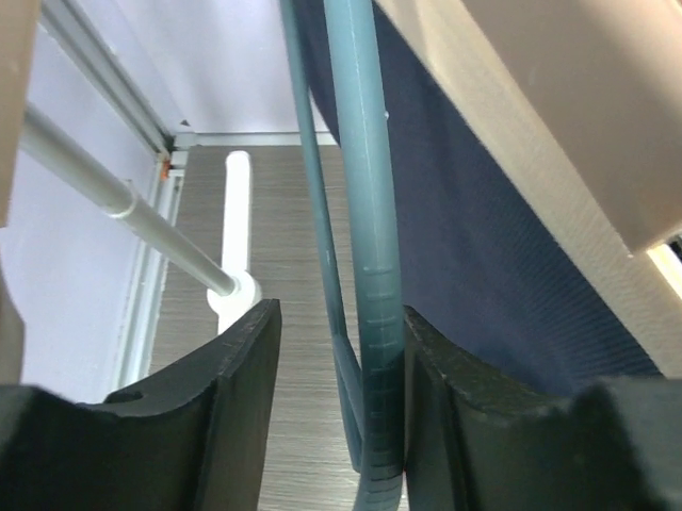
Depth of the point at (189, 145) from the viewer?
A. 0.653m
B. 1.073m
A. 0.653m
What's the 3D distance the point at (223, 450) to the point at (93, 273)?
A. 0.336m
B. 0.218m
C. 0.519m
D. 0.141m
C. 0.519m
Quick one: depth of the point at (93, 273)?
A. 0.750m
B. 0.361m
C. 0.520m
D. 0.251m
C. 0.520m
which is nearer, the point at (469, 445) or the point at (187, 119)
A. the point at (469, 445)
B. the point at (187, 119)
A. the point at (469, 445)
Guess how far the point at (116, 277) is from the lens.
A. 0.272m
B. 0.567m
B. 0.567m
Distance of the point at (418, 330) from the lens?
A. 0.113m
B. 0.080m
A. 0.113m
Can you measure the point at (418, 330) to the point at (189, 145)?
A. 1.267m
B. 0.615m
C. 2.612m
B. 0.615m
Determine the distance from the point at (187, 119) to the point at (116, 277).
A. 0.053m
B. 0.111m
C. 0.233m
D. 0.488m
C. 0.233m
